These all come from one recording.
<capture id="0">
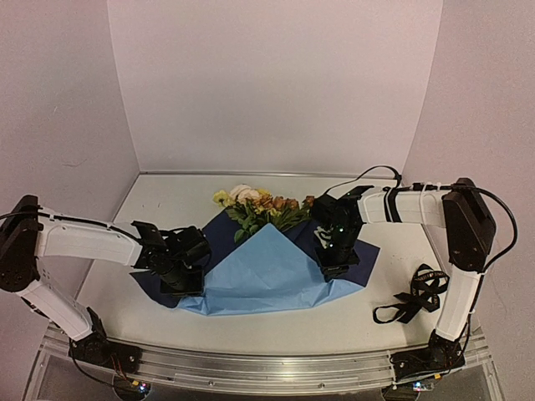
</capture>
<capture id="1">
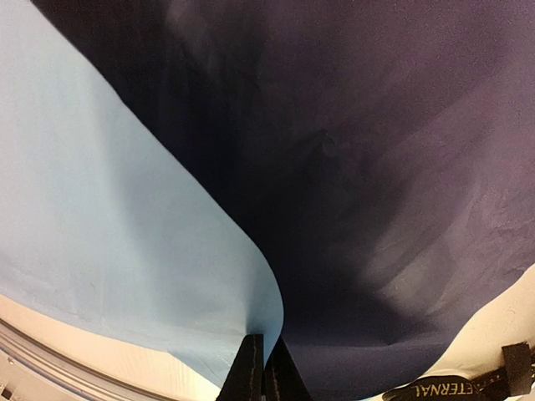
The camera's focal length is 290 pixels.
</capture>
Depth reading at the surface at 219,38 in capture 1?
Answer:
about 8.4cm
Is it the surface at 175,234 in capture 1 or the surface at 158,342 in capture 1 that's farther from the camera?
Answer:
the surface at 158,342 in capture 1
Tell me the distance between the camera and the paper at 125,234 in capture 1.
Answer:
about 12.4cm
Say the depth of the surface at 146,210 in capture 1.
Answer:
about 11.6cm
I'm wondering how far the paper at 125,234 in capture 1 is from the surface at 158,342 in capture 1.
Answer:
about 8.4cm
